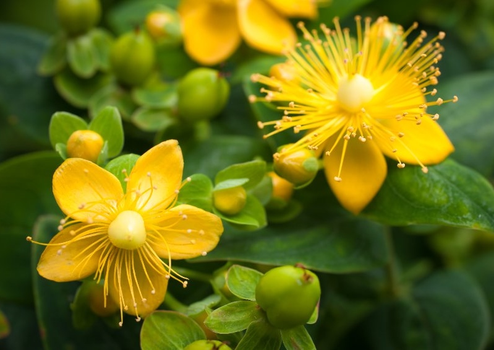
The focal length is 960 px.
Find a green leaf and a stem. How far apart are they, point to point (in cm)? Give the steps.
Green leaf: at (307, 246), depth ≈ 15.8 cm
Stem: at (391, 265), depth ≈ 17.7 cm
Offset in the image plane ≈ 1.8 cm
Depth offset = 17.7 − 15.8 = 1.9 cm
Total distance = √(offset in the image plane² + depth offset²) = √(1.8² + 1.9²) = 2.6 cm
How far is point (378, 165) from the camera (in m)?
0.151
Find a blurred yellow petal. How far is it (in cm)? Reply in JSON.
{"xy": [355, 173], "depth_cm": 15.1}
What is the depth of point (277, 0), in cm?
17.7
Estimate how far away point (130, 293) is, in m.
0.142
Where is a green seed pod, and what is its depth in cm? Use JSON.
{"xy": [288, 295], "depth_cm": 13.0}
